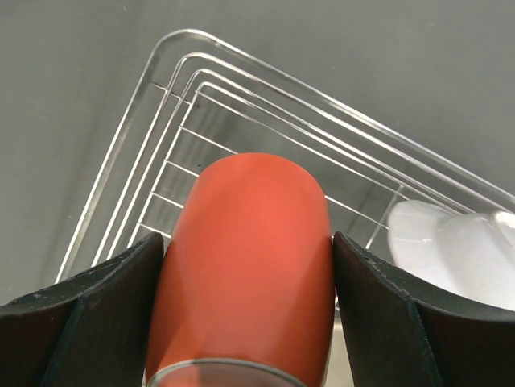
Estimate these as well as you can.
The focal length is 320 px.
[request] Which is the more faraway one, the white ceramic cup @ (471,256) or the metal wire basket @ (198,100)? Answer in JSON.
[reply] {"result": "metal wire basket"}
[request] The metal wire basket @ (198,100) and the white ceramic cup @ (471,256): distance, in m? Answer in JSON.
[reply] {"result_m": 0.229}
